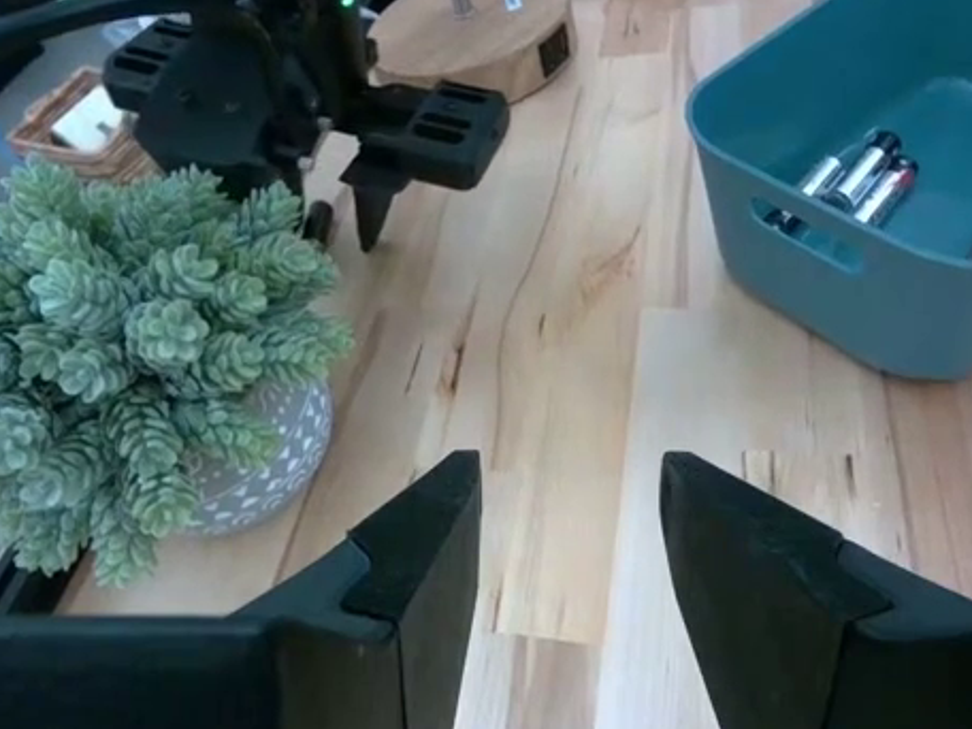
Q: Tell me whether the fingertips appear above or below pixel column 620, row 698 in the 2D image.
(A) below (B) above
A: (B) above
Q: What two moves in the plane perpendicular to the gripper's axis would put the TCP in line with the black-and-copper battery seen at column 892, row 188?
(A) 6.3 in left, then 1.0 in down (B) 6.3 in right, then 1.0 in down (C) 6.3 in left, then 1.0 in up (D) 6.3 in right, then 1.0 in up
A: (D) 6.3 in right, then 1.0 in up
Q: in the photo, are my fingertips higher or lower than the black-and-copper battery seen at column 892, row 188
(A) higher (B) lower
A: (B) lower
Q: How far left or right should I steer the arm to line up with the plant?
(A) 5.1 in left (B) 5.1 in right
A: (A) 5.1 in left
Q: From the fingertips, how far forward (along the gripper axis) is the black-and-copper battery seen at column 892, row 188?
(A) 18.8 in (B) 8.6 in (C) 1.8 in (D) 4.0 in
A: (B) 8.6 in
